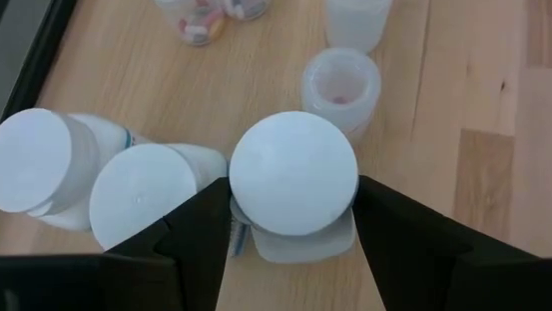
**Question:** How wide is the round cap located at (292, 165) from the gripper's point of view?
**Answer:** About 0.038 meters, judging by the image.

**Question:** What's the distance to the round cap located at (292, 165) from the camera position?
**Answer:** Approximately 0.098 meters.

